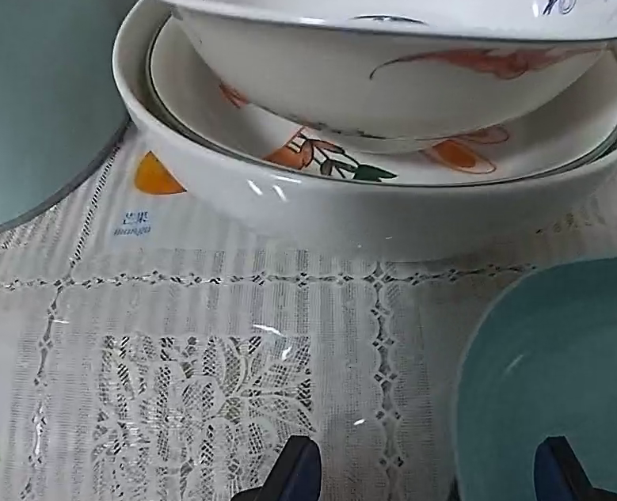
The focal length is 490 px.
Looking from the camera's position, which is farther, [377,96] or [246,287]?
[246,287]

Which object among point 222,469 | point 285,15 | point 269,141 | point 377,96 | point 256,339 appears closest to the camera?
point 285,15

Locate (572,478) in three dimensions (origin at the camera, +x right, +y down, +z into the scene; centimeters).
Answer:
(5.1, 4.5, 7.9)

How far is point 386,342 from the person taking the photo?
153 mm

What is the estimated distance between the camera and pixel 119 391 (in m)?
0.15

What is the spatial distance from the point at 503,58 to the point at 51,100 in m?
0.17

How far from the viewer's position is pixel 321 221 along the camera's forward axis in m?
0.12

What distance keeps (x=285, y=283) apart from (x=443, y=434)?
0.240ft

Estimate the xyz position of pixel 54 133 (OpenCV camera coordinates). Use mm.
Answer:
(-112, -53, 187)

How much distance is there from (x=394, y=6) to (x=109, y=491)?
0.23 m

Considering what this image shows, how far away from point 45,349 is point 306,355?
0.327 feet

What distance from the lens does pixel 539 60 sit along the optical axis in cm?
9.9

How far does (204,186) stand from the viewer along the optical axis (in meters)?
0.13

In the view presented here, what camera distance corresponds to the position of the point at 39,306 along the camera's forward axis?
171mm

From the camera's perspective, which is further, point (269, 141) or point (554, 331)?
point (269, 141)

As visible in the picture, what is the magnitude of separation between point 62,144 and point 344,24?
155mm

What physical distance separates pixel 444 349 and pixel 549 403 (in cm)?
3.8

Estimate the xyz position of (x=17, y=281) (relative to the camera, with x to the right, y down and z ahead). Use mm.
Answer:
(-125, 7, 179)

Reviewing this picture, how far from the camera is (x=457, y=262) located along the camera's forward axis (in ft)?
0.55

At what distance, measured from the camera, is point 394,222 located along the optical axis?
0.11 m

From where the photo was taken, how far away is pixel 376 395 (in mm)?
143

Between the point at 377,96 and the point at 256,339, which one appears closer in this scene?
the point at 377,96

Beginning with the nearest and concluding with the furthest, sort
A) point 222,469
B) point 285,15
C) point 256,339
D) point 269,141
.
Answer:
point 285,15, point 222,469, point 256,339, point 269,141
